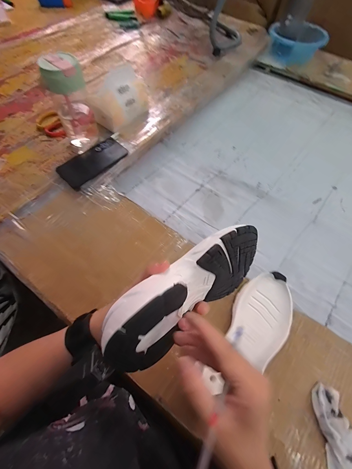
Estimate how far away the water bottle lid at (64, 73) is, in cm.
46.6
